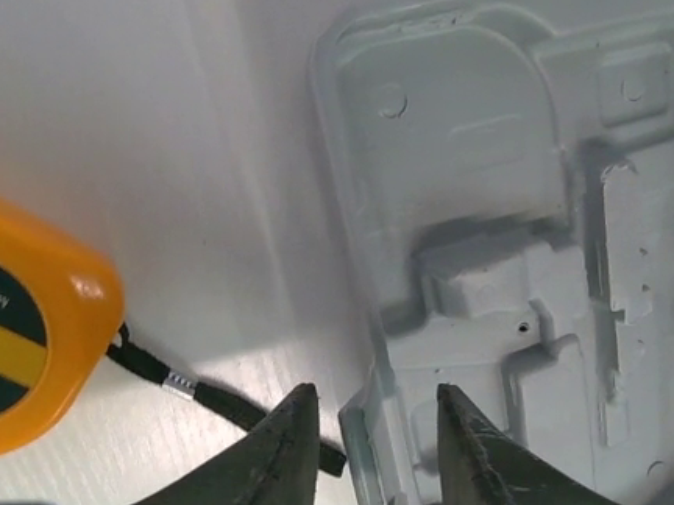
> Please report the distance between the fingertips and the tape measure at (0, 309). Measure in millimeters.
84 mm, roughly.
